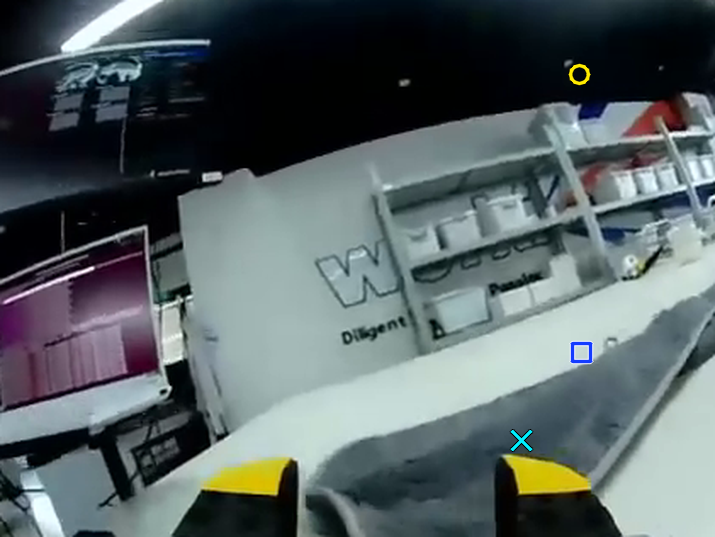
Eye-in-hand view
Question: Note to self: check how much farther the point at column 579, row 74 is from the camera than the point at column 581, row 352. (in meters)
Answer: approx. 2.32 m

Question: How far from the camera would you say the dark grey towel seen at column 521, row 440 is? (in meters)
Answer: approx. 0.22 m

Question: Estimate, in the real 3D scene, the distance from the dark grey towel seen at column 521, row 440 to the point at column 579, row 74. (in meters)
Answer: approx. 3.90 m

